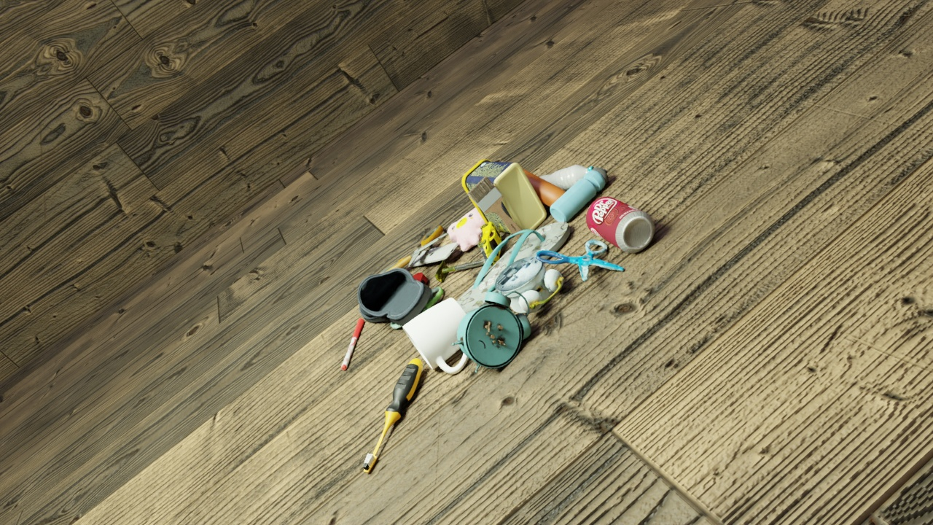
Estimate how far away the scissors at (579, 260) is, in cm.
99.8
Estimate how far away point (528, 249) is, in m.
1.10
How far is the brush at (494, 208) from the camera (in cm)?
116.9
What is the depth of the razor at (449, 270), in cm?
123.6
